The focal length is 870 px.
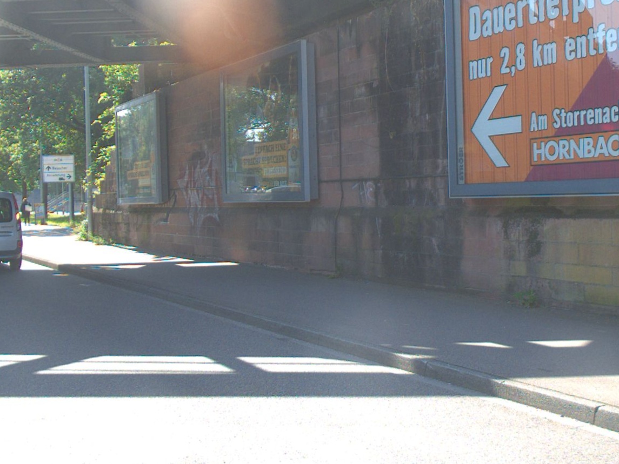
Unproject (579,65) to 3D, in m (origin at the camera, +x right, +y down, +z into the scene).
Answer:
(3.11, -1.83, 9.84)

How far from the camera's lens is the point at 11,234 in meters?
19.8

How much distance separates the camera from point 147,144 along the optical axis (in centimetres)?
2455

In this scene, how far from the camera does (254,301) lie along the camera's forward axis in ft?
44.2

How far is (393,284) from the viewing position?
13805 millimetres

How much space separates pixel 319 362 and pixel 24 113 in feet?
131

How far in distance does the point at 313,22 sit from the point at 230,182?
3.72 metres

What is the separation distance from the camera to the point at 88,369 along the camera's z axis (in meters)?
8.95

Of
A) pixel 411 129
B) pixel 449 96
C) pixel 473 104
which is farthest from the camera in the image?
pixel 411 129

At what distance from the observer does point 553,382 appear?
709 cm

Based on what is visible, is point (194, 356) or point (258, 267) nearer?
point (194, 356)

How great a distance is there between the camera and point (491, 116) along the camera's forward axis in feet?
36.9

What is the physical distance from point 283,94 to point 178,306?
484 cm

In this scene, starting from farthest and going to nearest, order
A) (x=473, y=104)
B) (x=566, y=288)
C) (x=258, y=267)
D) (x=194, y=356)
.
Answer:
1. (x=258, y=267)
2. (x=473, y=104)
3. (x=566, y=288)
4. (x=194, y=356)

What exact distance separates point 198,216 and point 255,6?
5.54 metres

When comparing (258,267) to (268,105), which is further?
(258,267)

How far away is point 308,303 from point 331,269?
2899 mm

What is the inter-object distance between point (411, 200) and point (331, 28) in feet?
20.4

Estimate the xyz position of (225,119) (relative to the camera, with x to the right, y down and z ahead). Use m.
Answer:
(-1.83, -2.35, 19.10)

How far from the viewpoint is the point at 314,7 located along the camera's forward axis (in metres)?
18.1

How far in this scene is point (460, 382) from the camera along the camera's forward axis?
24.2 feet

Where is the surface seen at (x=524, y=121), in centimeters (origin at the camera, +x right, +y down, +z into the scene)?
(267, -131, 1069)

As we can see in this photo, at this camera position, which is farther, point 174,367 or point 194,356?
point 194,356
